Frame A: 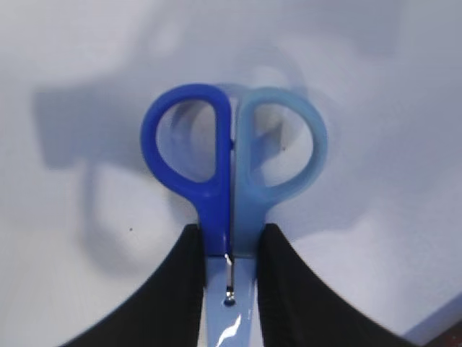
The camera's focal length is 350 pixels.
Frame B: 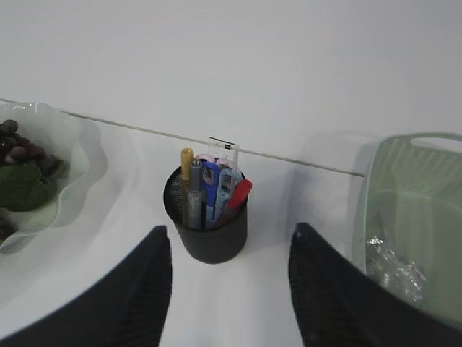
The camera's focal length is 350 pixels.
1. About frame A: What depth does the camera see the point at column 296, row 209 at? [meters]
It's 0.128 m away.
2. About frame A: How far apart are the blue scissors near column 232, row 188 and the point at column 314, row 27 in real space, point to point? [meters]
The distance is about 0.053 m.
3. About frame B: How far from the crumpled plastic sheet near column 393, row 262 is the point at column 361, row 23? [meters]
Roughly 0.429 m.
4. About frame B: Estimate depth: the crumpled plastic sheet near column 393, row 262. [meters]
It's about 0.354 m away.
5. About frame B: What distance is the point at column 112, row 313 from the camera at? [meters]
Somewhere near 0.070 m.
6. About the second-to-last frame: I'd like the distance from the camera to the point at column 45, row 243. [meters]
About 0.140 m from the camera.
